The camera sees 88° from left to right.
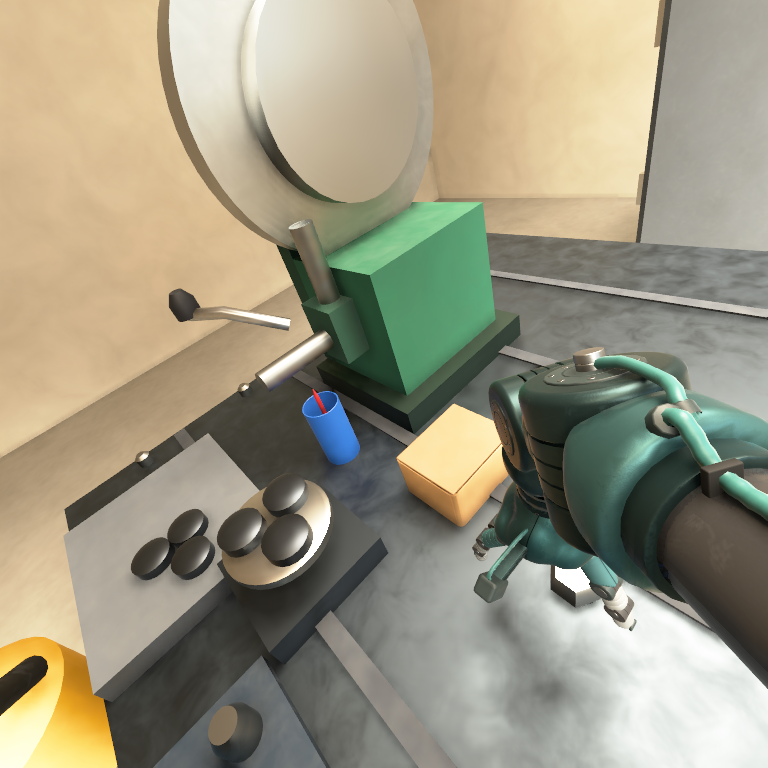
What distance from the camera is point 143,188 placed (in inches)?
118.22

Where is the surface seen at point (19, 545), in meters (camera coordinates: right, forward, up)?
(-1.981, 2.158, -0.878)

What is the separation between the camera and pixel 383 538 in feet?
2.202

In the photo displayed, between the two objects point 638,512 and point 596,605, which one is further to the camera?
point 596,605

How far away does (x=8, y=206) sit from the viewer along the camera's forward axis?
8.422ft

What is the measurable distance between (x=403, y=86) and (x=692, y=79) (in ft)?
5.255

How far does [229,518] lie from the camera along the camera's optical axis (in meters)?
0.597

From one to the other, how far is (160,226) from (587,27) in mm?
3648

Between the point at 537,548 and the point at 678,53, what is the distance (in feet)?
7.096

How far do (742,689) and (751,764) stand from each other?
0.064 m

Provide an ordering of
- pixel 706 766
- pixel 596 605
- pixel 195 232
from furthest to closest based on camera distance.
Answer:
pixel 195 232, pixel 596 605, pixel 706 766

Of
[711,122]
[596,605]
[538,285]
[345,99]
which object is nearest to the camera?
[596,605]

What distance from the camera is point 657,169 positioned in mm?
1841

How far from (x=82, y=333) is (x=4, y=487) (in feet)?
3.824

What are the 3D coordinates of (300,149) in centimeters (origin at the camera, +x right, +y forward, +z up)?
(-13.9, 66.0, 39.0)

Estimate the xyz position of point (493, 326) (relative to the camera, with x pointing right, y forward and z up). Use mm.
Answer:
(264, 956, 139)

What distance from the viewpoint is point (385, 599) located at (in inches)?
23.37

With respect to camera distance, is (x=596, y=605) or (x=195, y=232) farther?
(x=195, y=232)

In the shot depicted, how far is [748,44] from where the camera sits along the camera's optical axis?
143.5 cm

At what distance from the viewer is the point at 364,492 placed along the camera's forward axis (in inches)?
29.74

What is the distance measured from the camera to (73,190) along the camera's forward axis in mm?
2748

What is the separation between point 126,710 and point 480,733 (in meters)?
0.500

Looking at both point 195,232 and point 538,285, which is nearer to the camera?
point 538,285
